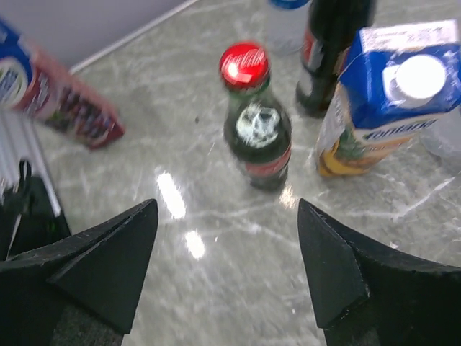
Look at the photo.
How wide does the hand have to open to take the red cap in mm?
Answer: It measures about 26 mm.
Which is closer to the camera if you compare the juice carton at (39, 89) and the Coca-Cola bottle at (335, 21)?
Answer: Should be the Coca-Cola bottle.
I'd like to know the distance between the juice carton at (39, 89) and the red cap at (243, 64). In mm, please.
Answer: My estimate is 280 mm.
